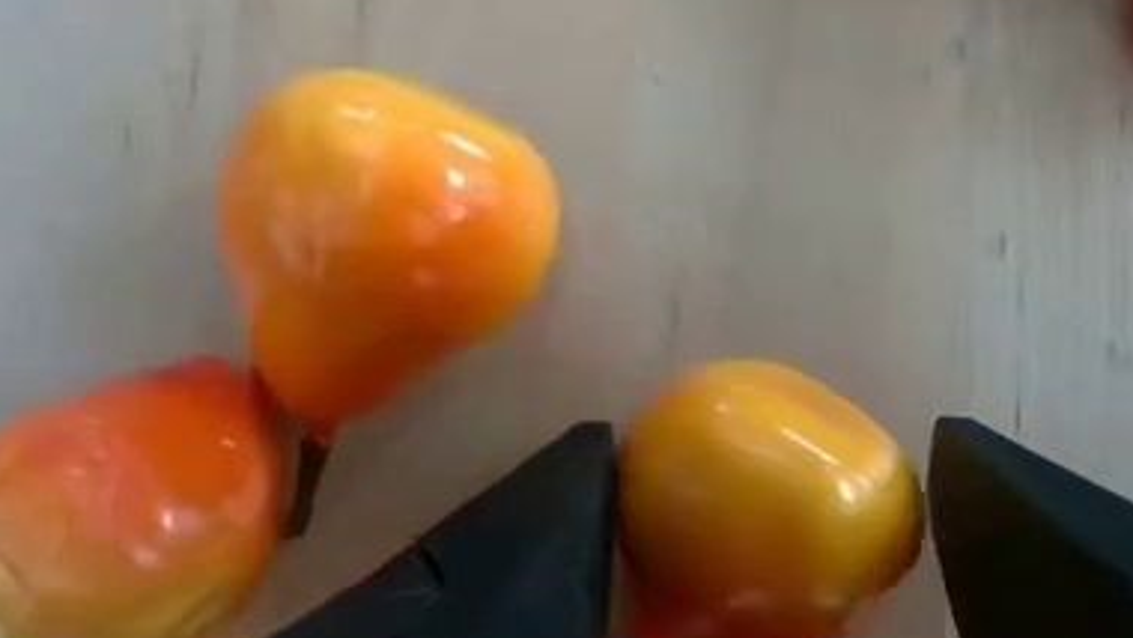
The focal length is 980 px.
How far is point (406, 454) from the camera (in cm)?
11.1
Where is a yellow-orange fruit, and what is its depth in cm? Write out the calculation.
Location: (761, 508)
Endpoints: (622, 536), (921, 499)
Span in the image = sqrt((921 - 622)^2 + (536 - 499)^2) = 301 px
Actual span ≈ 3.0 cm
Distance = focal length * actual span / span in the image = 980 * 3.0 / 301 = 9.8 cm
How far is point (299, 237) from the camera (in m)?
0.087
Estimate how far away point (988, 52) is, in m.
0.125
